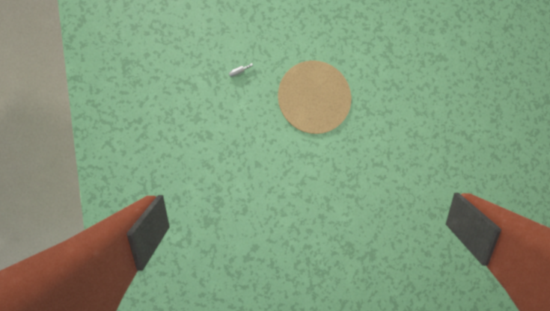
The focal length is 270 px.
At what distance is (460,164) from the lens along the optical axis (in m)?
0.386

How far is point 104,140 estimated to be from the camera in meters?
0.359

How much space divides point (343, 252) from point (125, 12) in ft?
1.416

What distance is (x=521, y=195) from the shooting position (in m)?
0.388

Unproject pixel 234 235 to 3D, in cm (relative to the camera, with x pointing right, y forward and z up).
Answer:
(-5.1, 35.7, -10.4)

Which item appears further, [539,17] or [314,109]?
[539,17]

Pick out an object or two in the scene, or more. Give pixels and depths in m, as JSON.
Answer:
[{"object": "coaster", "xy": [314, 96], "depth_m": 0.378}, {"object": "plug", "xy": [239, 71], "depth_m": 0.370}]

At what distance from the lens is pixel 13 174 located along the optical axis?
0.504m

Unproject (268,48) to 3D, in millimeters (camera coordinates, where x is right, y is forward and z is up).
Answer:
(-8, 385, 149)

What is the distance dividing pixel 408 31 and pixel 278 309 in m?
0.434

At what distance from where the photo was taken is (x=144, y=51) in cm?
37.4

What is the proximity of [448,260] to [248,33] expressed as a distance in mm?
426

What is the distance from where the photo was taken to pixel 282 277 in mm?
355

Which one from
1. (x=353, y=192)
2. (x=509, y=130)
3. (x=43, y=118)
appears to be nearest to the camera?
(x=353, y=192)

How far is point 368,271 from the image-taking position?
0.363m

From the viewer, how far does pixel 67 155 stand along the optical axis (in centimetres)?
65.4

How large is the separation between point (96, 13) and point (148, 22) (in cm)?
6.5

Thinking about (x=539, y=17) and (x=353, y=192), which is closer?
(x=353, y=192)
